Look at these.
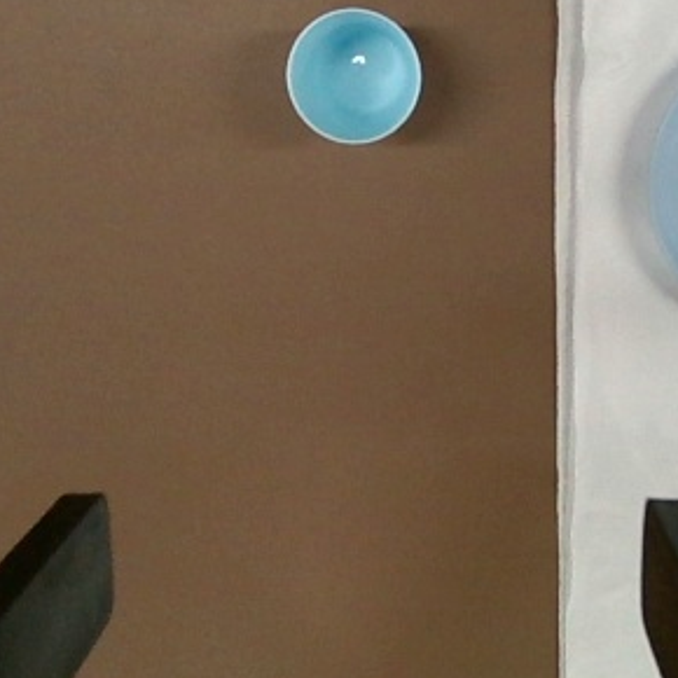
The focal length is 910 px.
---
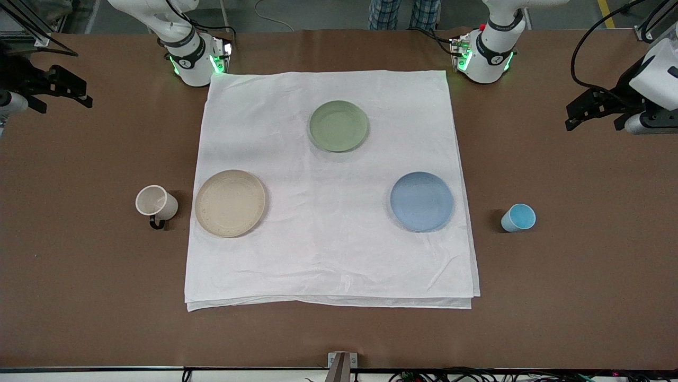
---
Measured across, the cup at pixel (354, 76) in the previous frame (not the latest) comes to 3.2in.
